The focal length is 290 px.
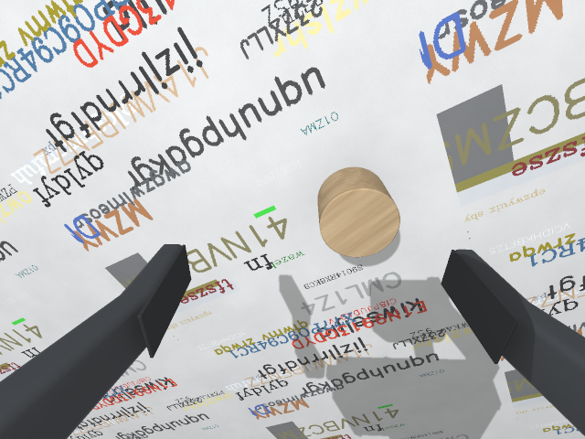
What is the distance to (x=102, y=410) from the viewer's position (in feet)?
1.10

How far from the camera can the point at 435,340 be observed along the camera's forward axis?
258 millimetres

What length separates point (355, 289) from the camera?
233 millimetres

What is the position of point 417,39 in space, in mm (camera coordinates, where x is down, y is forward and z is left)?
(-91, 149, -64)

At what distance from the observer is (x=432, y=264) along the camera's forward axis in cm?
21.8

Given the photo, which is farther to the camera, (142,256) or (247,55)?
(142,256)

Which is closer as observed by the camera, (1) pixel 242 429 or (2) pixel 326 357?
(2) pixel 326 357

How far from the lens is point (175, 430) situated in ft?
1.15

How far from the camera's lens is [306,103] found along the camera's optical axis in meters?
0.17

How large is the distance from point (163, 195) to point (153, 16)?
101 millimetres

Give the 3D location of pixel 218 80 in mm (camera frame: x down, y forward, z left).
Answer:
(-77, 162, 41)

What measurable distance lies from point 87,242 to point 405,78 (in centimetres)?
24.3

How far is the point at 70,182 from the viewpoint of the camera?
0.20 m

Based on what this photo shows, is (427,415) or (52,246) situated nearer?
(52,246)

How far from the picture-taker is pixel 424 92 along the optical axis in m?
0.16

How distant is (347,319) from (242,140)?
0.17 metres

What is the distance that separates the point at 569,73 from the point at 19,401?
0.25 meters
